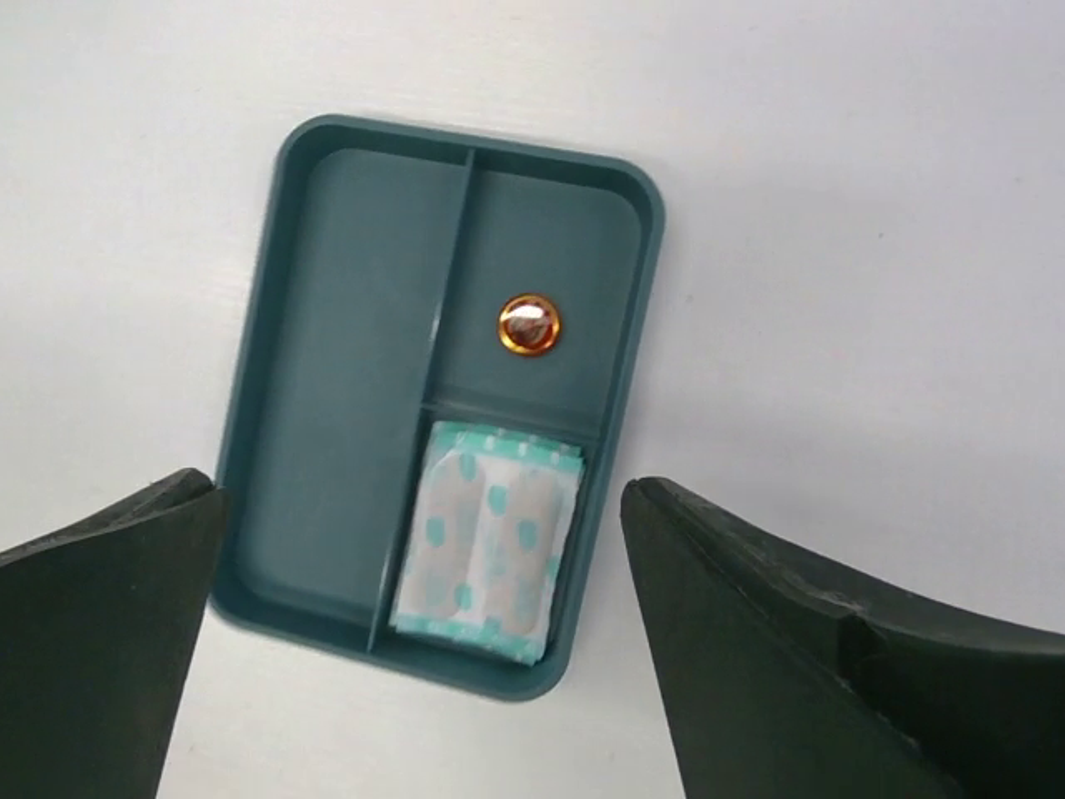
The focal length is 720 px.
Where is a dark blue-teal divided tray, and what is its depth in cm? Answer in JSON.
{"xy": [431, 223], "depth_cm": 30.9}
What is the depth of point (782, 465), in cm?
28.9
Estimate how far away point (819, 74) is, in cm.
28.5
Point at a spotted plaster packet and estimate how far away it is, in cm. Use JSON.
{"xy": [495, 498], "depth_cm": 30.0}
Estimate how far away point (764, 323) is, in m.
0.290
